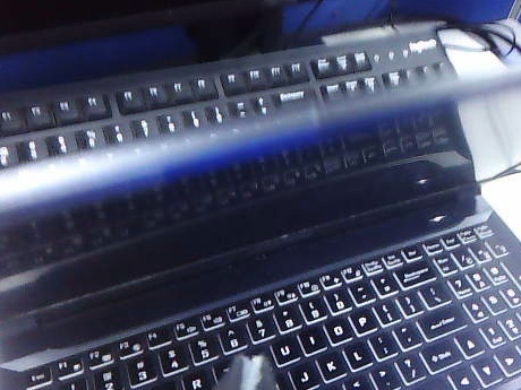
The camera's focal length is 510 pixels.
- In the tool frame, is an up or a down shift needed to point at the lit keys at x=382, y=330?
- down
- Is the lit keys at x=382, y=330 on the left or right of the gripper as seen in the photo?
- right
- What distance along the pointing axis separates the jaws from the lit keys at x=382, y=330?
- 6.9 in
